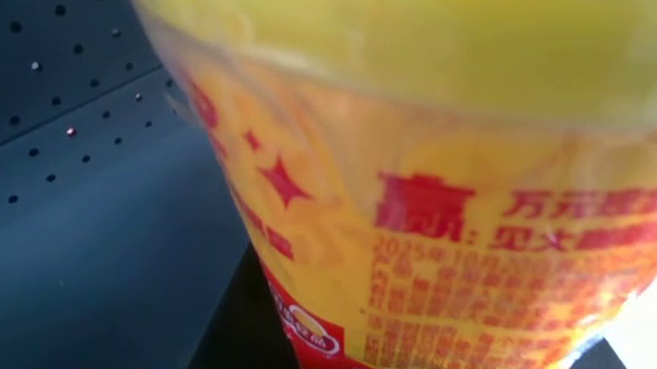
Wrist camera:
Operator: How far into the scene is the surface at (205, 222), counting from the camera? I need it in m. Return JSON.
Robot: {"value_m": 0.311}
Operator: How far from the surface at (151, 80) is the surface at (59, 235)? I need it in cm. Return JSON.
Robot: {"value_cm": 12.0}
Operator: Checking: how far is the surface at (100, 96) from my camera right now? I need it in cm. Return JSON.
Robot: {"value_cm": 30.8}
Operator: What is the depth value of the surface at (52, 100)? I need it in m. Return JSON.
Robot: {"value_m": 0.284}
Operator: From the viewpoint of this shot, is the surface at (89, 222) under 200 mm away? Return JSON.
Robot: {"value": false}
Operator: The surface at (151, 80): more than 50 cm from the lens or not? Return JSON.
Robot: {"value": false}
